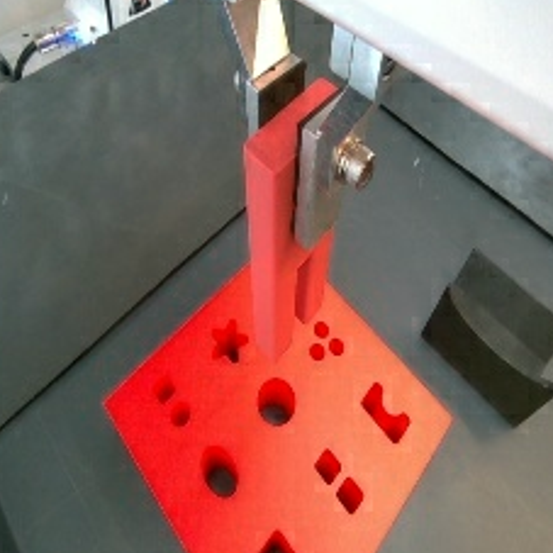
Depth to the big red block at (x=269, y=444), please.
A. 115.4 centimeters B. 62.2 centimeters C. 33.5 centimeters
C
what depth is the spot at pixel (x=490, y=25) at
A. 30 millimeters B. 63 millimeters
B
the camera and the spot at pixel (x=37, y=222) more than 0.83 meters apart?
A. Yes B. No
B
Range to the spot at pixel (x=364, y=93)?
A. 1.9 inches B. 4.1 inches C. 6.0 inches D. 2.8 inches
B
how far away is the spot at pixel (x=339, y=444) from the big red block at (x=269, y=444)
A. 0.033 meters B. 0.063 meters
B
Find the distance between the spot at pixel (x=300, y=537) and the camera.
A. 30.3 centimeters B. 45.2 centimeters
A
